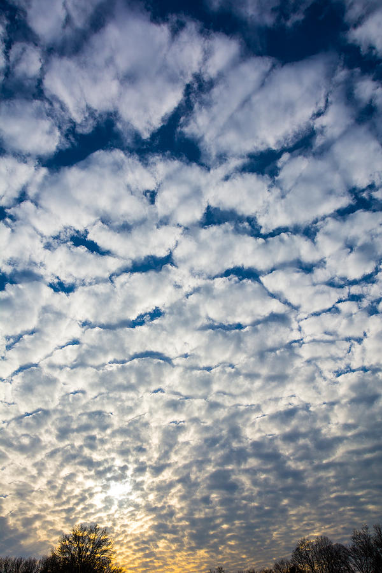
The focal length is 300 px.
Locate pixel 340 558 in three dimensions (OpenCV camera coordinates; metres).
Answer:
(38.27, 69.30, 75.69)

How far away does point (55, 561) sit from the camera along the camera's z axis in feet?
219

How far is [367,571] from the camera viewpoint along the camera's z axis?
67.2 m

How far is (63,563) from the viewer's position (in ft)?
173

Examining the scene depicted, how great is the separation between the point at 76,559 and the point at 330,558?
2555 inches

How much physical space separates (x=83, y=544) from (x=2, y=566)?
36923mm

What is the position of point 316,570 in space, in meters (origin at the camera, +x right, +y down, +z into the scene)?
(32.73, 73.83, 77.19)

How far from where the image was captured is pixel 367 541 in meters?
72.0

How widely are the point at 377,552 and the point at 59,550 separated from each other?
6913 cm

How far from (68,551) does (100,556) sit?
19.9ft

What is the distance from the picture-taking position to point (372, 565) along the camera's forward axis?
218 feet

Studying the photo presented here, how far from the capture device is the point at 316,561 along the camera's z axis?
259 feet

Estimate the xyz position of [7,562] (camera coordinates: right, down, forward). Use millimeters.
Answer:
(-45252, 68232, 73312)

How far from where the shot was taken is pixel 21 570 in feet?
237

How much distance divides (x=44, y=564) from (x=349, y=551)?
77.7m

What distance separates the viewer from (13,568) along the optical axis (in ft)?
235

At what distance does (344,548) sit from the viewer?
7962cm
